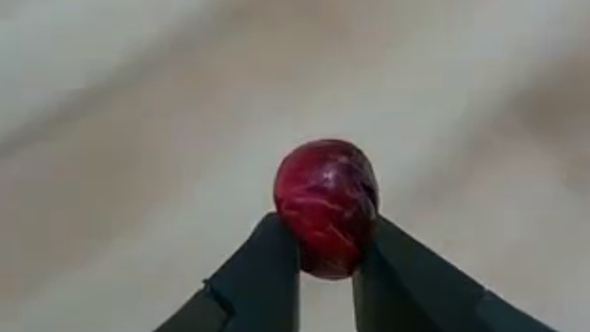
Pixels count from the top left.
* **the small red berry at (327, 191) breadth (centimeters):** 1.6
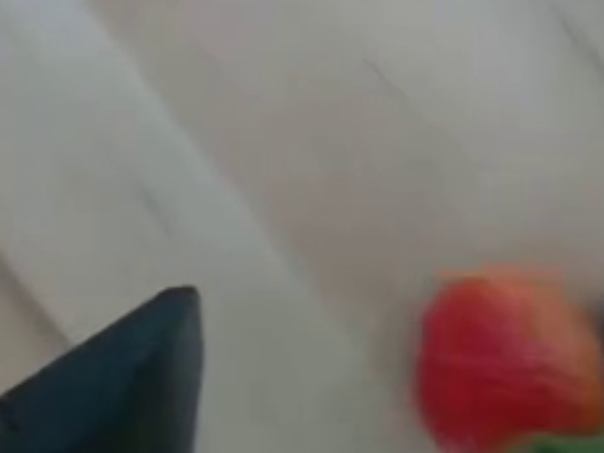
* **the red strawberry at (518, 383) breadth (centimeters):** 2.3
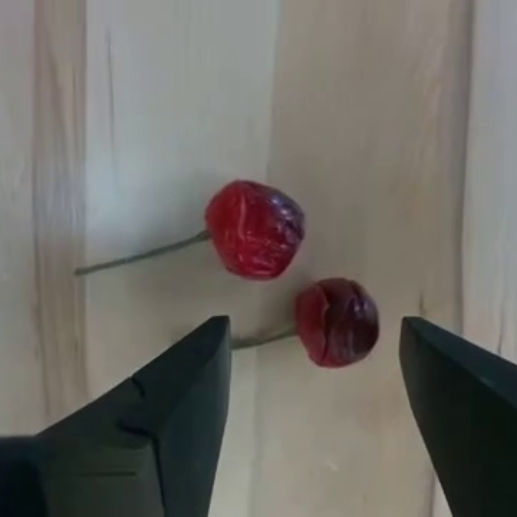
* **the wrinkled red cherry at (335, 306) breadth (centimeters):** 2.0
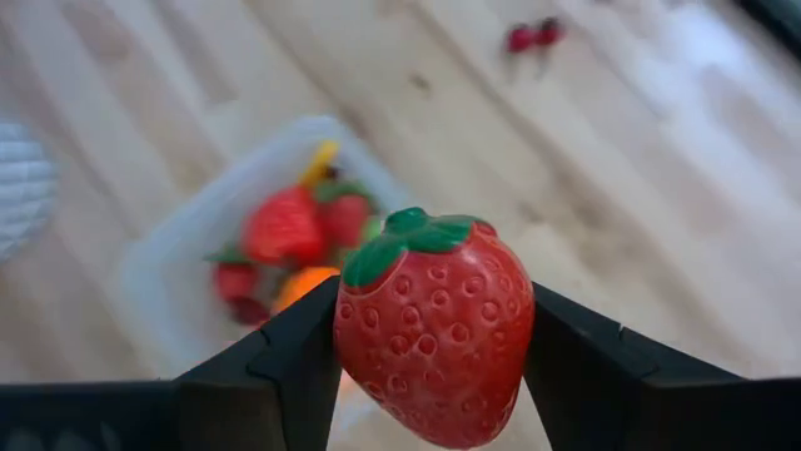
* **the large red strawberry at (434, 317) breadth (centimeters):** 3.7
